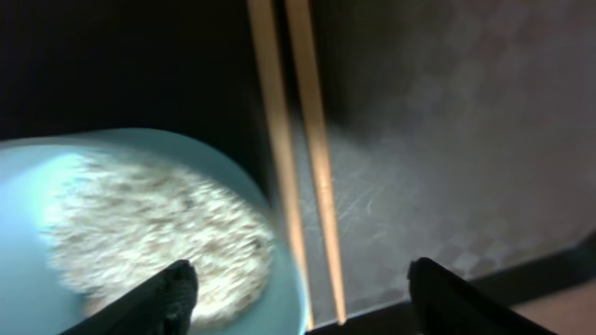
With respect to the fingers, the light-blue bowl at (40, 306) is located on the left.
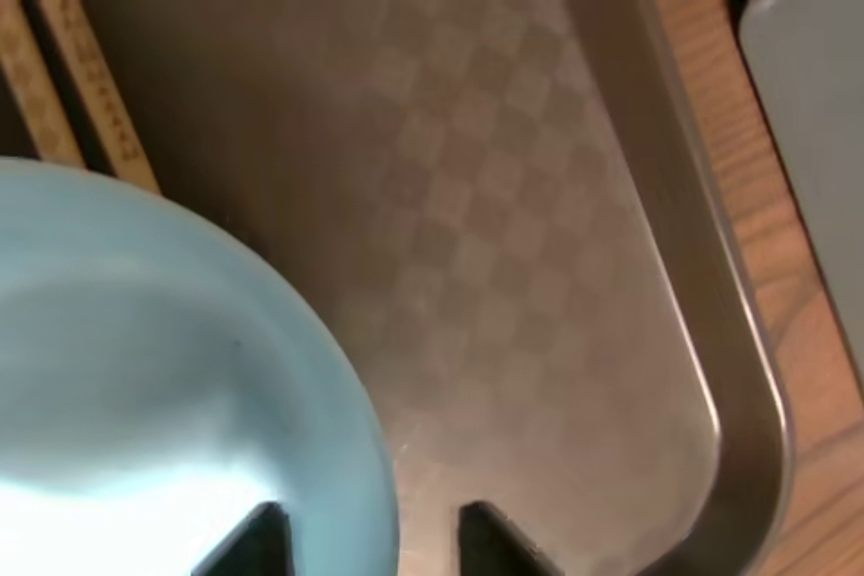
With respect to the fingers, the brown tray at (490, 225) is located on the right.
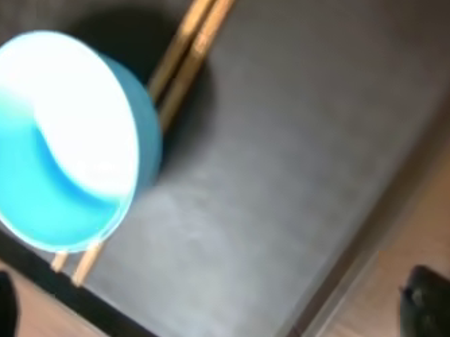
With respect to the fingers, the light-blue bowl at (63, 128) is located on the left.
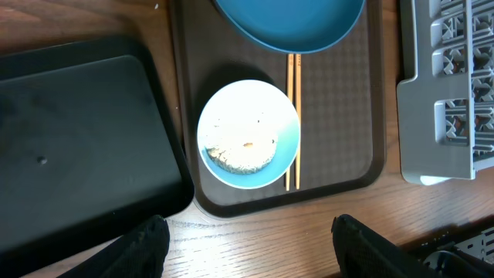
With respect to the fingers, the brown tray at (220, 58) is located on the left.
